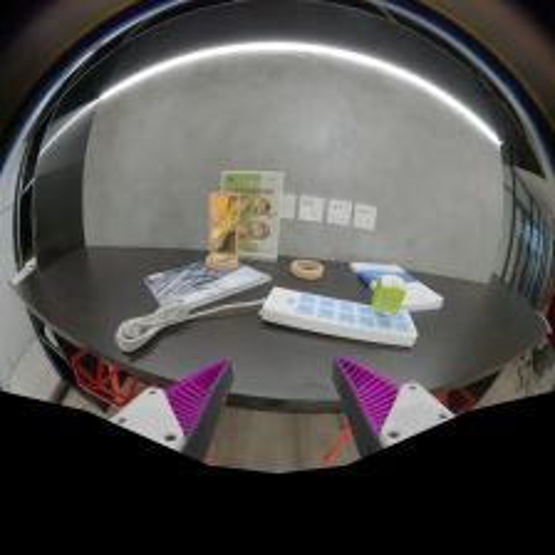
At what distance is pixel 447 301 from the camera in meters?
0.567

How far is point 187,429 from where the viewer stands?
0.069 meters

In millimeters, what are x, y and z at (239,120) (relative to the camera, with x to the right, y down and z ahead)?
(-142, -571, 627)

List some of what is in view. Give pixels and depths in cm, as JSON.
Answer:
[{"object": "white power strip", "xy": [328, 313], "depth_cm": 42.0}, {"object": "green charger", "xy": [390, 296], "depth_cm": 38.4}, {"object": "dark table", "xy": [100, 278], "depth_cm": 53.0}]

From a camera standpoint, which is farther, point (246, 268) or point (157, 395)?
point (246, 268)

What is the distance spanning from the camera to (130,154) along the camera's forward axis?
0.668 meters

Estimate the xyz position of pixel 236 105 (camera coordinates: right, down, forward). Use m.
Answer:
(-0.154, -0.638, 0.602)

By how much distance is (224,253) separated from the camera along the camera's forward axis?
2.074ft

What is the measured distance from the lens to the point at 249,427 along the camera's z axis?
1109 mm

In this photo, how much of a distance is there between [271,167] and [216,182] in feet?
0.678

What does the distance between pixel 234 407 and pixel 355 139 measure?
1601 mm

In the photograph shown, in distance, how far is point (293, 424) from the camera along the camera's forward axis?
3.781ft

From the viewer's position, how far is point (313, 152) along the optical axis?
2.188ft

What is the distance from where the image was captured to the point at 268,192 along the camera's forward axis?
683 mm

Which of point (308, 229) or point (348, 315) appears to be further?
point (308, 229)

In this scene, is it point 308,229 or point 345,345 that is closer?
point 345,345

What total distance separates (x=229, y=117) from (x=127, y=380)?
1.840m

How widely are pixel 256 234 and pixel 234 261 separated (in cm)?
15.2
